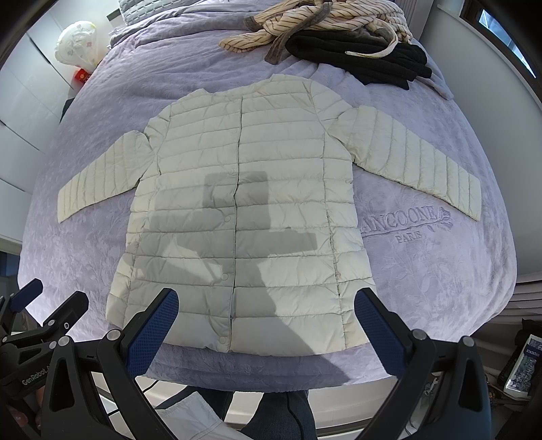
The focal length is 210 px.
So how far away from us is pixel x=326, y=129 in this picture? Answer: 346 mm.
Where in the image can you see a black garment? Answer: x=368, y=68
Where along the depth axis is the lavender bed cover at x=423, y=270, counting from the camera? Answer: 273 mm.
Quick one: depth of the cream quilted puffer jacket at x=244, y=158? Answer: 348 mm.
